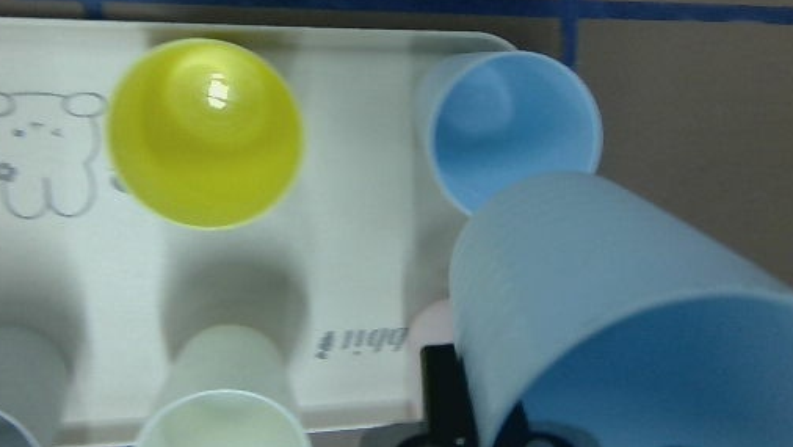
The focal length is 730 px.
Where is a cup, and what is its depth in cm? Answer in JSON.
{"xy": [223, 421], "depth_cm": 34.3}
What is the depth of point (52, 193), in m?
0.342
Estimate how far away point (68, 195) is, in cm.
34.3
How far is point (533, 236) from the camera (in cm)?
15.9
